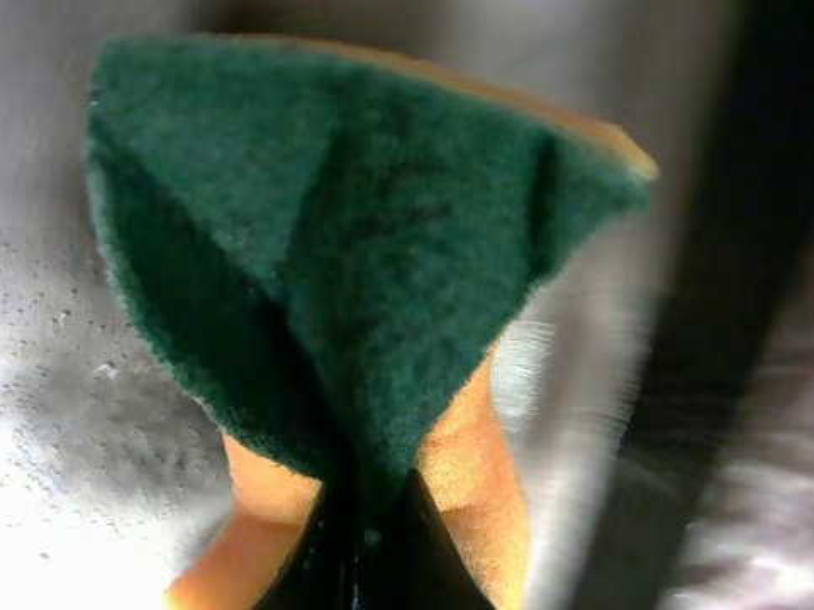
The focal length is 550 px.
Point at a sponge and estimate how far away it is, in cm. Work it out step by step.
Position in the image: (341, 209)
Edges: (132, 38), (492, 340)
Size in the image = √((492 − 132)² + (340 − 38)²) = 470 px
Real size ≈ 8.0 cm
Depth = focal length × real size / size in the image = 550 × 8.0 / 470 = 9.4 cm
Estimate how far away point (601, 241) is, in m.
0.119
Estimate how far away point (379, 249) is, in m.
0.094
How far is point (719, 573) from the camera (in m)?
0.176
